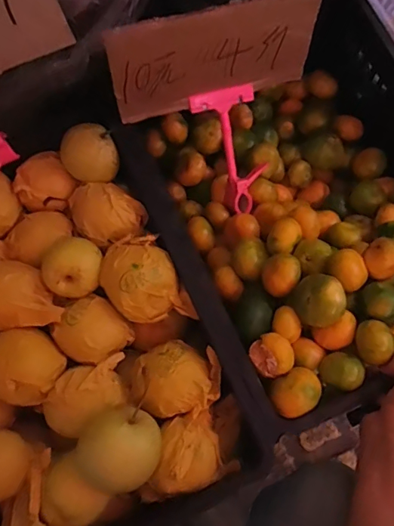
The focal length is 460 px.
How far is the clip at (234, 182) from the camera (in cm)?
61.6
